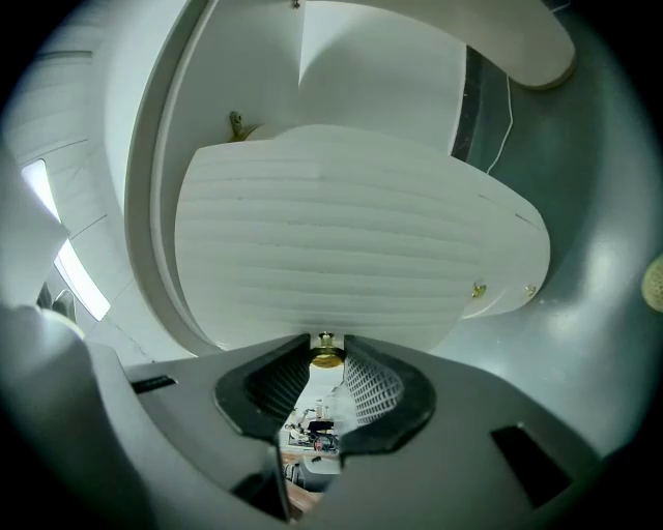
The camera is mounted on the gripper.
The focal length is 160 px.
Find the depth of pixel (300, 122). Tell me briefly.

Pixel (300, 122) sits 46.3 centimeters from the camera.

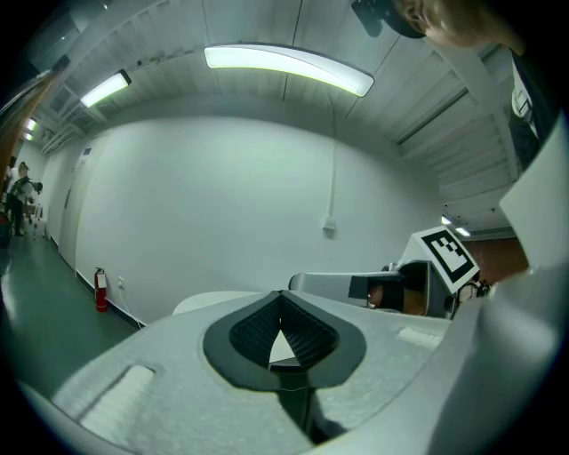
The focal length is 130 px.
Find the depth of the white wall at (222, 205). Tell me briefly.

The white wall at (222, 205) sits 95.5 centimeters from the camera.

